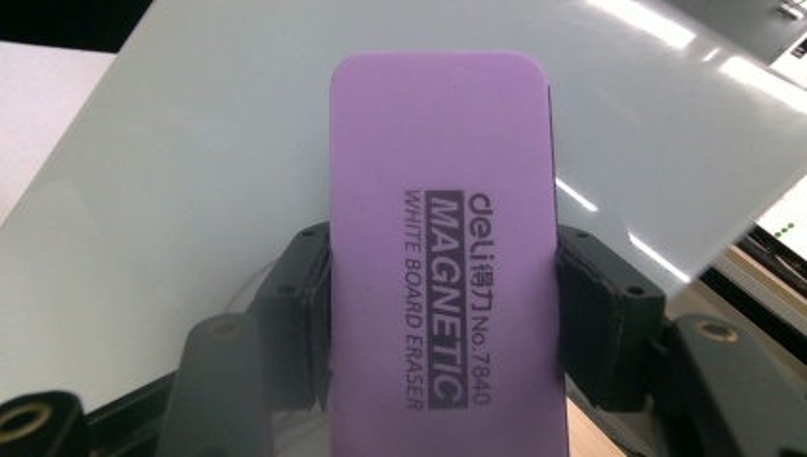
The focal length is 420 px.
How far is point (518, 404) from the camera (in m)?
0.09
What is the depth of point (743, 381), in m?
0.06
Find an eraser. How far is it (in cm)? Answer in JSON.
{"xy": [446, 385], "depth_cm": 8.5}
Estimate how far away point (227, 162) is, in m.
0.16
